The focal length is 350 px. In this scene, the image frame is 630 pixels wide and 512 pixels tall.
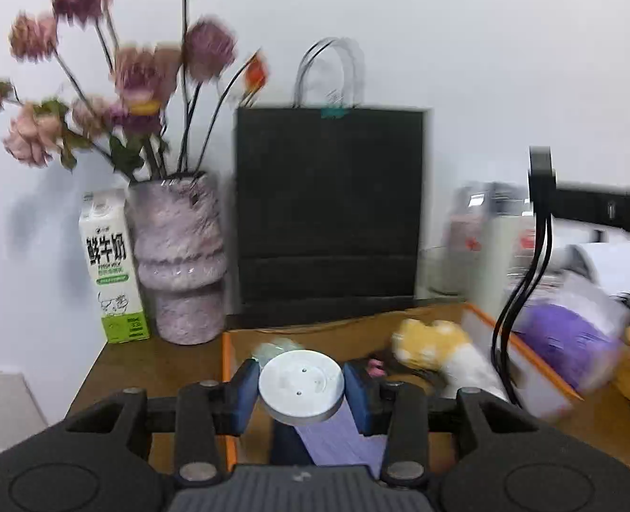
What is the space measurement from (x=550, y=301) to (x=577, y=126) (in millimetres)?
412

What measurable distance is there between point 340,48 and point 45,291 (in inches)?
26.51

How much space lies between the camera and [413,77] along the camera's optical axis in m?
0.501

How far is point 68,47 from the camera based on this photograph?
39.6 centimetres

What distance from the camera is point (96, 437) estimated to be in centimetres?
5.9

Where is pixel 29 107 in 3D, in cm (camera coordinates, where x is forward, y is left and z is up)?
(26.1, 30.0, 16.7)

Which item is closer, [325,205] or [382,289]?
[325,205]

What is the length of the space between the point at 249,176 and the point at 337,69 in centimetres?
22.5

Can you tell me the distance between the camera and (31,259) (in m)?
0.510

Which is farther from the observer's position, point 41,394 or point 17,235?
point 41,394

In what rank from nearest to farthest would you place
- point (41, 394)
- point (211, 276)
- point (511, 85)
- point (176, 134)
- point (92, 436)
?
point (92, 436) → point (176, 134) → point (211, 276) → point (511, 85) → point (41, 394)

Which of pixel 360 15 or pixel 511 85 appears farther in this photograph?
pixel 511 85

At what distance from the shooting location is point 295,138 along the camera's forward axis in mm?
425

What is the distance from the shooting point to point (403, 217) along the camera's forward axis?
46.0 cm

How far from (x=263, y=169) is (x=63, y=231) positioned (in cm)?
38.7

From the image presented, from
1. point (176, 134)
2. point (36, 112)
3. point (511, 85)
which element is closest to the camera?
point (36, 112)

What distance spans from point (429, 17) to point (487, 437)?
612 mm

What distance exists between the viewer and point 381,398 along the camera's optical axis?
100mm

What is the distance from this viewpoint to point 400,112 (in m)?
0.420

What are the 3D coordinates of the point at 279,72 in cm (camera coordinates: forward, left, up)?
(47.5, 5.1, 27.3)

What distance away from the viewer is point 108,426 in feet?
0.244

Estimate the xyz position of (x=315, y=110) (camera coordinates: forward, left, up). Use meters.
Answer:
(0.423, -0.002, 0.185)

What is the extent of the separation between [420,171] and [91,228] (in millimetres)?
449
